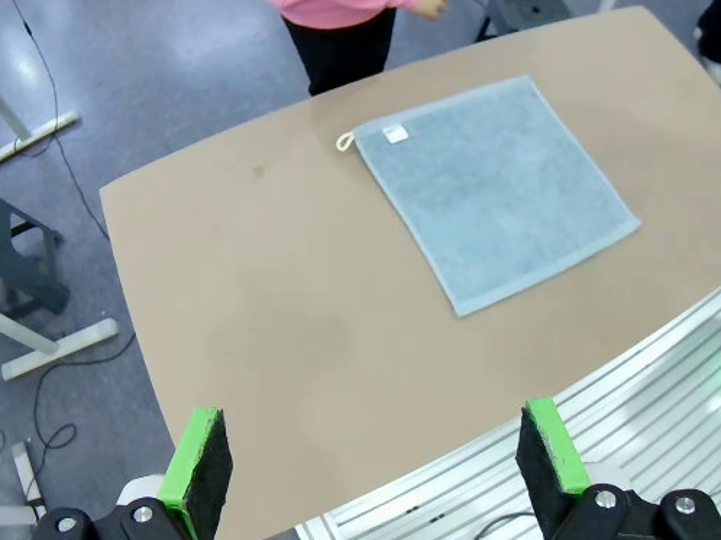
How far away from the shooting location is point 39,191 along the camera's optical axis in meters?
1.853

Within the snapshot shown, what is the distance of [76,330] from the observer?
163.4 centimetres

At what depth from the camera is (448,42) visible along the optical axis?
2.088m

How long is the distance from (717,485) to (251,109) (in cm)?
192.0

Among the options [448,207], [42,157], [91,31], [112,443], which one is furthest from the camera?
[91,31]

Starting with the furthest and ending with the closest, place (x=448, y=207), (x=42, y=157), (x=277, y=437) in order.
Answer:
(x=42, y=157), (x=448, y=207), (x=277, y=437)

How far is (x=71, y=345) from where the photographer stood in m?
1.565

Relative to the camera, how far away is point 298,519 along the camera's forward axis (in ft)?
1.992

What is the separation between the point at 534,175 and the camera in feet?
2.605

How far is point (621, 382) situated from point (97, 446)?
150.8 centimetres

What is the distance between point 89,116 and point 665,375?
224.2 cm

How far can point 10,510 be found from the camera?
1199mm

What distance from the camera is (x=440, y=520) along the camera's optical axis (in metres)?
0.731

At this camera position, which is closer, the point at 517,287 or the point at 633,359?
the point at 517,287

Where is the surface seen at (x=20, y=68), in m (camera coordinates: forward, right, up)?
(2.154, -1.740, 1.027)

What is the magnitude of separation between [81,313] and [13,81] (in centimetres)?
141.8

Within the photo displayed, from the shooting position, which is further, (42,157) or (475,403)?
(42,157)

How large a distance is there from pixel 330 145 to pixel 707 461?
851 millimetres

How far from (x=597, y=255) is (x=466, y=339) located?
0.813 feet

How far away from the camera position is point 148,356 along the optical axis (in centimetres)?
69.0

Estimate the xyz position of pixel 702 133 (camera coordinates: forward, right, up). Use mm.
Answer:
(837, 657, 264)

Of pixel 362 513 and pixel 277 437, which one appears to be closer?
pixel 277 437

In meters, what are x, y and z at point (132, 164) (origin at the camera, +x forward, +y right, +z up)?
(1.885, -0.885, 0.409)
